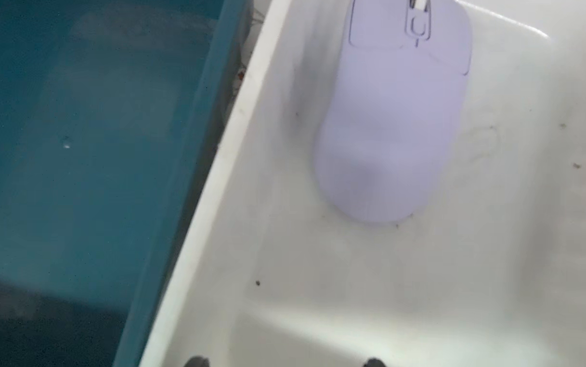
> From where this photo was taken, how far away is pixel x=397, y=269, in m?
0.159 m.
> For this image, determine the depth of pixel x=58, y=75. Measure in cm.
16.9 cm.
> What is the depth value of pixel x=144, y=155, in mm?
166 mm.
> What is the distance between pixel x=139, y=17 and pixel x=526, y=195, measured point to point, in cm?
22.4 cm.
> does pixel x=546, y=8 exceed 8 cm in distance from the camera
Yes.
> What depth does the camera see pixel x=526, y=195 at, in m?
0.167 m.
